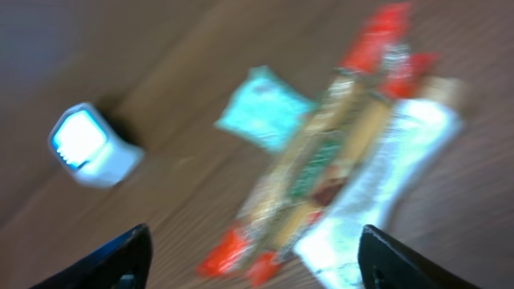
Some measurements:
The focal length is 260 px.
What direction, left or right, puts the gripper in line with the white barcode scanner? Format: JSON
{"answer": "left"}
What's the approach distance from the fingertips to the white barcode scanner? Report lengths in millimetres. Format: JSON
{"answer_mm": 301}
